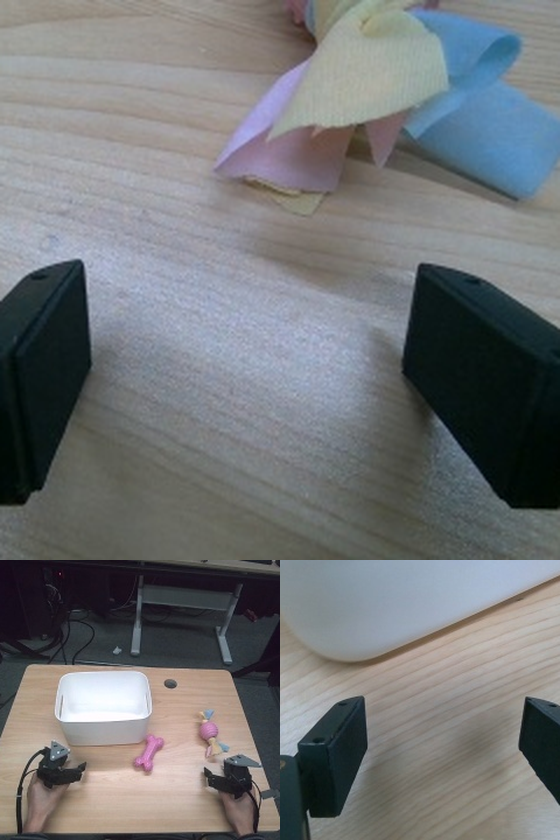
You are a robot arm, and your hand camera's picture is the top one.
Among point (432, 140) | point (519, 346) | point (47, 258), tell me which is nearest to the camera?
point (519, 346)

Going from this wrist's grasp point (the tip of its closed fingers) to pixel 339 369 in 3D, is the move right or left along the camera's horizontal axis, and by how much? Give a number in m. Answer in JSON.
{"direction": "right", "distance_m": 0.019}

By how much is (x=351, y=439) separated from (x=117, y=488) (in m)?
0.04

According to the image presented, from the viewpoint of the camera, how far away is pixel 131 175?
125 mm

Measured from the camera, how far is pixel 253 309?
112mm

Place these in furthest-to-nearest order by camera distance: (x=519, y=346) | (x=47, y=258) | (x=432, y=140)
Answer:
1. (x=432, y=140)
2. (x=47, y=258)
3. (x=519, y=346)

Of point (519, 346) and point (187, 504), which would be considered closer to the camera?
point (519, 346)

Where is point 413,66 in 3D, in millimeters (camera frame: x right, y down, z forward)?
(24, -39, 95)

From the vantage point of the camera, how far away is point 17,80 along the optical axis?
0.14 metres

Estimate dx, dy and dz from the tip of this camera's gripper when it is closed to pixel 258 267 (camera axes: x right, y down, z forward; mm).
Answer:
(2, -9, 4)

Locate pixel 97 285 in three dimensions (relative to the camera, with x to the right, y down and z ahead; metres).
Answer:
(-0.041, 0.001, 0.109)

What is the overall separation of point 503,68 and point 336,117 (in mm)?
28

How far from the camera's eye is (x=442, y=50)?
0.317 ft

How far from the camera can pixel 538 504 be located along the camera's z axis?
7.3 cm

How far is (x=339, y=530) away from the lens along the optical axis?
9.3 centimetres

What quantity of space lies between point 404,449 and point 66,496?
0.06m

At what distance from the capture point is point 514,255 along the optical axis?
0.13 meters

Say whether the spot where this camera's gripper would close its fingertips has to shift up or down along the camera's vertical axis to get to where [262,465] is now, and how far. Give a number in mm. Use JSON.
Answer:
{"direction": "down", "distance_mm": 29}

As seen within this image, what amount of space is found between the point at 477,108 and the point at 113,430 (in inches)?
4.24

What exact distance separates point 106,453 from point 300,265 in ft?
0.19

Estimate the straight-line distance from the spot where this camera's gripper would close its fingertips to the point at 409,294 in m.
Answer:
0.04

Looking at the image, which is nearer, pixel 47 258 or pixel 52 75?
pixel 47 258

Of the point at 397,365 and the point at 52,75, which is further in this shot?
the point at 52,75

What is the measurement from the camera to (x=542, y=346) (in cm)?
6.9

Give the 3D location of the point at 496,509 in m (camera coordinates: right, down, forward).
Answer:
(0.039, 0.042, 0.098)

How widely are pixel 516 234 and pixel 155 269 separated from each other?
0.284 feet

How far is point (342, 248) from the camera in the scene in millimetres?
122
